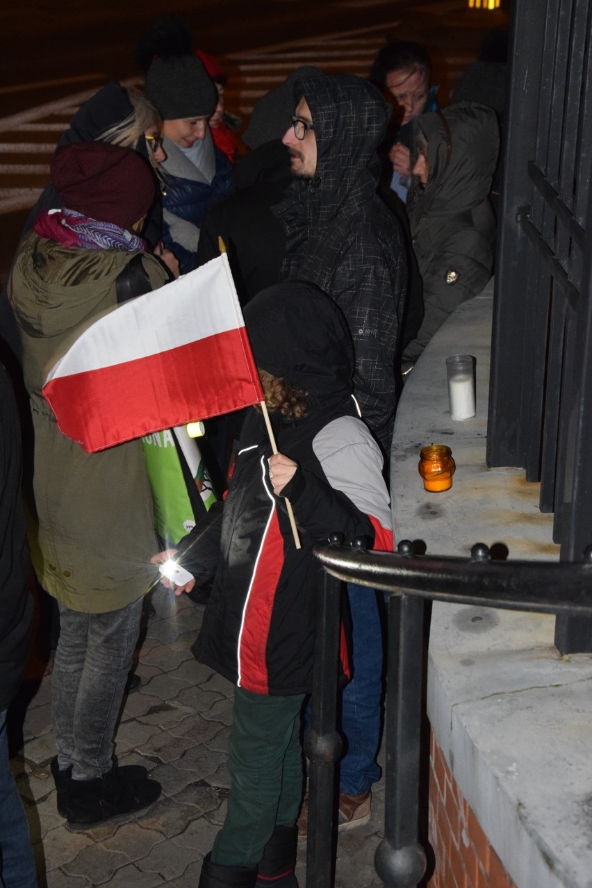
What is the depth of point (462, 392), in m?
3.557
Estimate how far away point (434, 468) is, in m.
3.068
